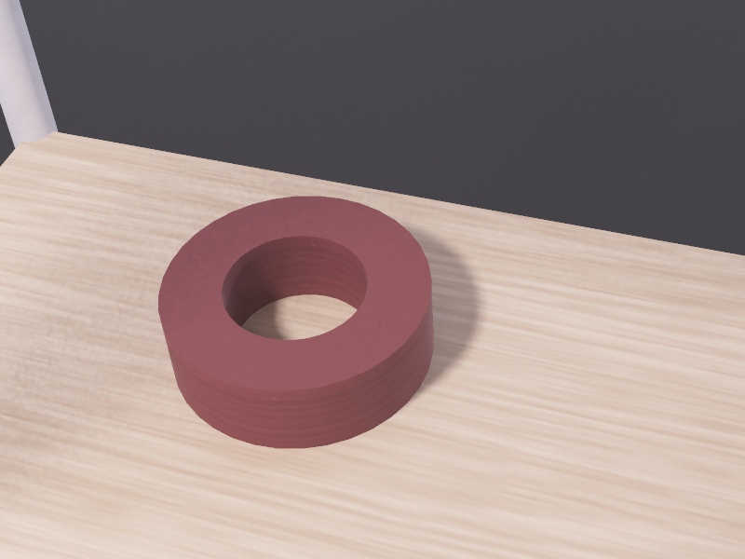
How far is the surface at x=196, y=208 located from the surface at x=222, y=59 (mm)? Roughly is fine. ~618 millimeters.
what is distance of the surface at x=196, y=208 to the camera
Use mm. Roughly is fine. ~326 millimeters.
Depth-wise, how much farther is the surface at x=222, y=59 than the surface at x=624, y=185 (mm)? Roughly is fine. ~125 millimeters.
